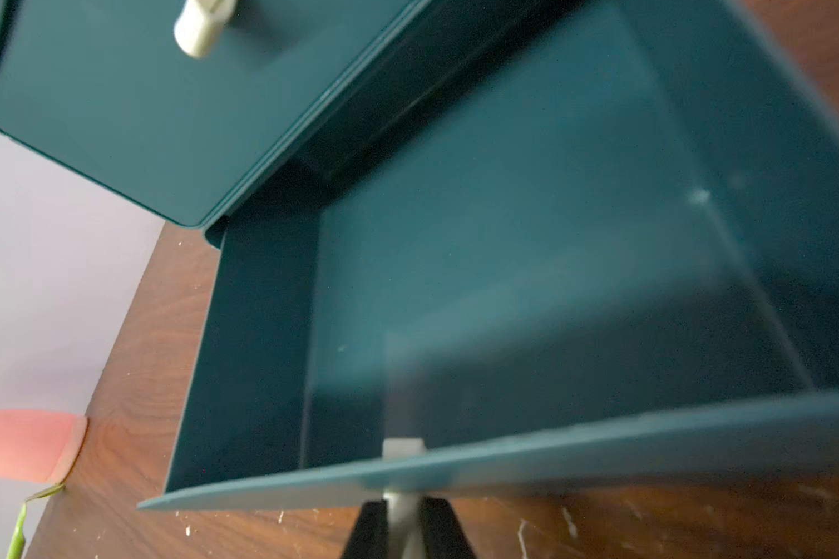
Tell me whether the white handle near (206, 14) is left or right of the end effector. left
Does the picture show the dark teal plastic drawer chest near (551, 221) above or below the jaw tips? above
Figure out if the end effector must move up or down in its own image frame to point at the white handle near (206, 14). up
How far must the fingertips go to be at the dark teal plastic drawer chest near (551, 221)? roughly 3.8 inches
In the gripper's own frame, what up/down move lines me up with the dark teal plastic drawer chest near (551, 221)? up: 2.3 inches
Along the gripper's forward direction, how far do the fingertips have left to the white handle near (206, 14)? roughly 2.0 inches
